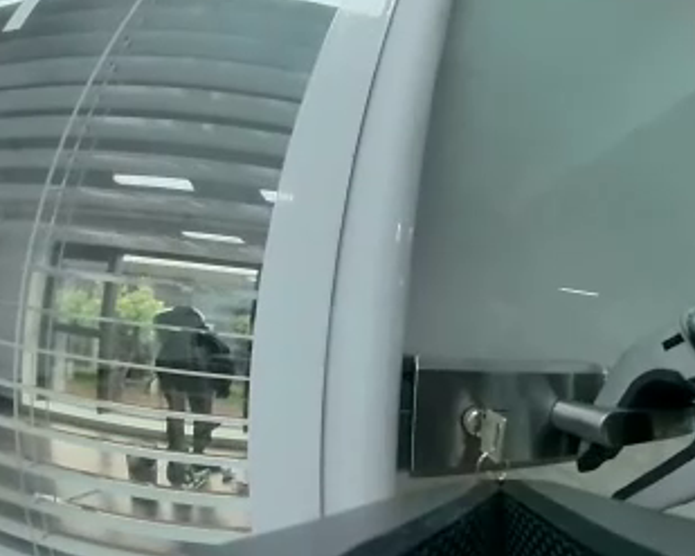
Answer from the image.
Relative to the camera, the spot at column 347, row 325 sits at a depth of 6.1 in.
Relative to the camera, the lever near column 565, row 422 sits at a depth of 6.5 in.
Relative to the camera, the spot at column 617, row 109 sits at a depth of 9.8 in.
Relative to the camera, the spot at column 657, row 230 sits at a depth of 8.9 in.
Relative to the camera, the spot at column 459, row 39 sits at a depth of 9.5 in.
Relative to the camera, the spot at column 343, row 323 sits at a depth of 6.1 in.
